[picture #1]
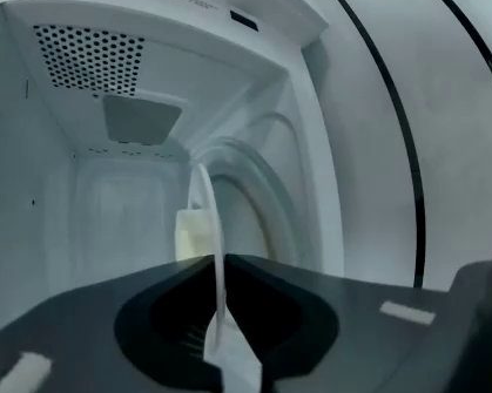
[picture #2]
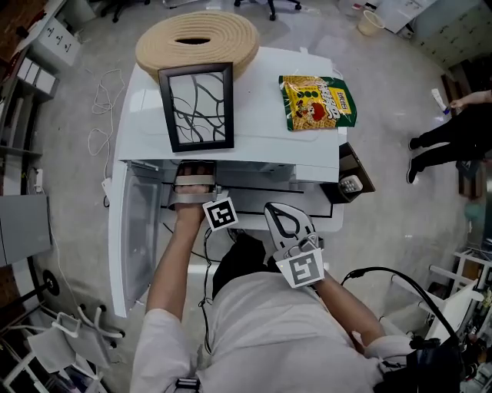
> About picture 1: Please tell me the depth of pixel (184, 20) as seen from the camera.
63 mm
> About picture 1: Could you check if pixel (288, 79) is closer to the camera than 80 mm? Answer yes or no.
no
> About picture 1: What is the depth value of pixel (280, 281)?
77 mm
